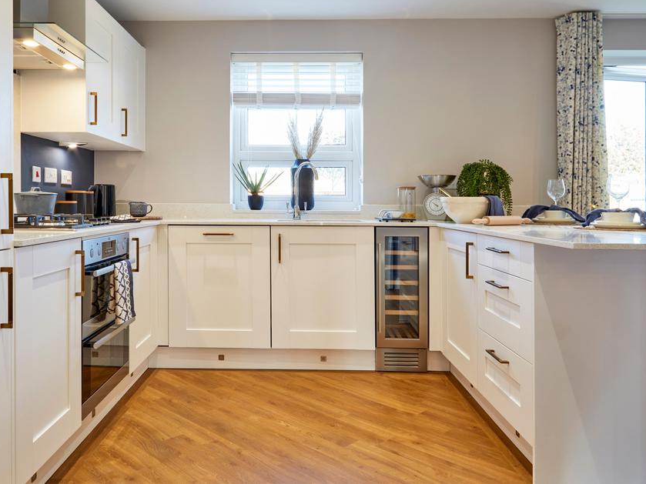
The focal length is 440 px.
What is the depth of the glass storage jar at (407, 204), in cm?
314.5
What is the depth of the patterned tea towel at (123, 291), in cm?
207.6
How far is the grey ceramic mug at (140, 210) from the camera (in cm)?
274.6
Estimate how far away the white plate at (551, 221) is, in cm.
225.0
